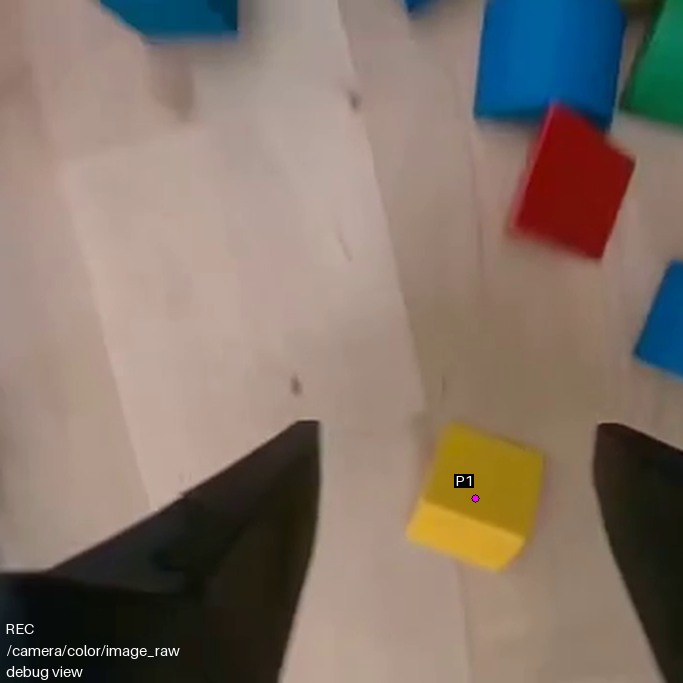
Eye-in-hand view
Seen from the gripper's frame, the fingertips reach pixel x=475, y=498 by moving 8 millimetres to the right, 44 millimetres down and 52 millimetres forward.
